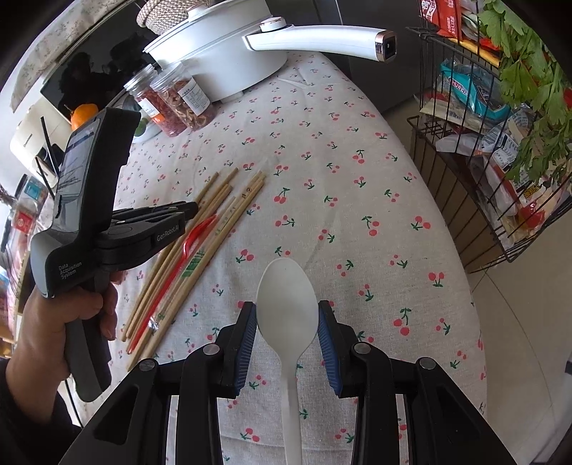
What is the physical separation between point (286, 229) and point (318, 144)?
104 mm

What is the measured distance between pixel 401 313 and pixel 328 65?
1.283 feet

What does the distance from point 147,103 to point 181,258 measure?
0.908 feet

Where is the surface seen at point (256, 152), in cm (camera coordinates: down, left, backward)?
(-11.7, 3.7, -23.8)

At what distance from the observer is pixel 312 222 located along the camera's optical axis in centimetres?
18.3

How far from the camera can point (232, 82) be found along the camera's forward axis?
10.59 inches

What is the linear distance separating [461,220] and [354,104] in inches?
10.53

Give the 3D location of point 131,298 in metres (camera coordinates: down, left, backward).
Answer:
(0.057, 0.195, -0.220)

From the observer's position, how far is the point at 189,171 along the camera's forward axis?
266 millimetres

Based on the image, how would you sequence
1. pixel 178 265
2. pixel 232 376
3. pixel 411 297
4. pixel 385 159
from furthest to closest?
pixel 178 265 > pixel 385 159 > pixel 411 297 > pixel 232 376

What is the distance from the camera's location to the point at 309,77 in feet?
0.90

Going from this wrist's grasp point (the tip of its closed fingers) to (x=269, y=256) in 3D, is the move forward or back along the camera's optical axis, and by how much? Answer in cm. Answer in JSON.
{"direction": "forward", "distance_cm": 5.5}

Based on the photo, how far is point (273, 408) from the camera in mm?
133

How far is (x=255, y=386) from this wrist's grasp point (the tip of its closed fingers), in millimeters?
73

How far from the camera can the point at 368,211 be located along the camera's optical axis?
0.17 metres

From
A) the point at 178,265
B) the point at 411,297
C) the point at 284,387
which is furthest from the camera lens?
the point at 178,265

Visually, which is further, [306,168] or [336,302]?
[306,168]

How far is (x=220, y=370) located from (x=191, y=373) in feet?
0.04

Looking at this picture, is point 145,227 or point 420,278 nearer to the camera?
point 145,227

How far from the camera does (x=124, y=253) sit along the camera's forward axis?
99 mm

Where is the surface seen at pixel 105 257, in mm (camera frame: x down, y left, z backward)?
(3, 102, -92)

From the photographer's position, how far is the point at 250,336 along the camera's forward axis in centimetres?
10.4

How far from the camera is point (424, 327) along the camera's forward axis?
0.12 meters

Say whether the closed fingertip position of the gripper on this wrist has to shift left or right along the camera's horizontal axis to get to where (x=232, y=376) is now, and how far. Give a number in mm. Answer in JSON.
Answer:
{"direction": "left", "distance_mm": 21}

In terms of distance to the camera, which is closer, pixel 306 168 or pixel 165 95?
pixel 306 168

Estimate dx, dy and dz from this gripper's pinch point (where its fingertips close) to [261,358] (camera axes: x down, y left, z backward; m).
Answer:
(0.045, 0.021, -0.024)

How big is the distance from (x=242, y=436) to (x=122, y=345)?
0.19 meters
